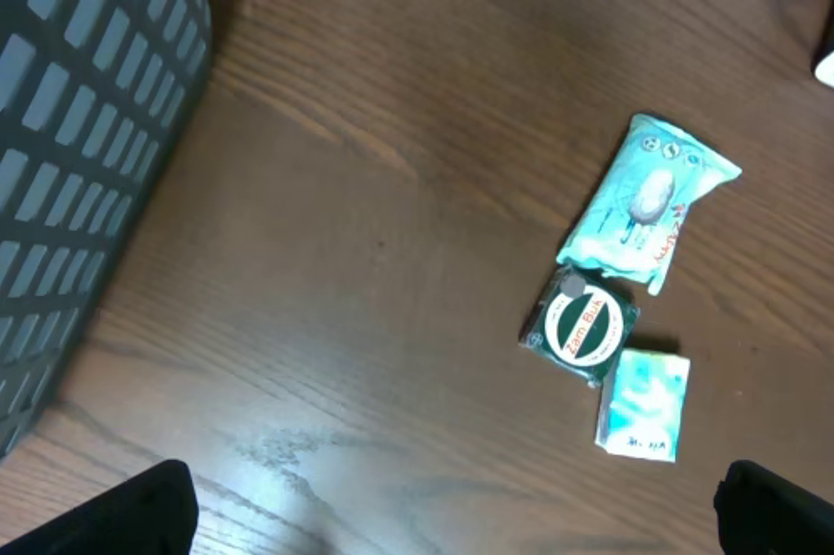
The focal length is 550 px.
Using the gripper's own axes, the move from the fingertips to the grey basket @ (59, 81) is 15.5 cm left, 5.7 cm up and 15.8 cm forward.
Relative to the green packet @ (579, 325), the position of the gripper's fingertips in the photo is lower.
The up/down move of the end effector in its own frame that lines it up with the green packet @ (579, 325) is 10.8 cm down.
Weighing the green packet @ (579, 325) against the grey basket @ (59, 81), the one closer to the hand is the grey basket.
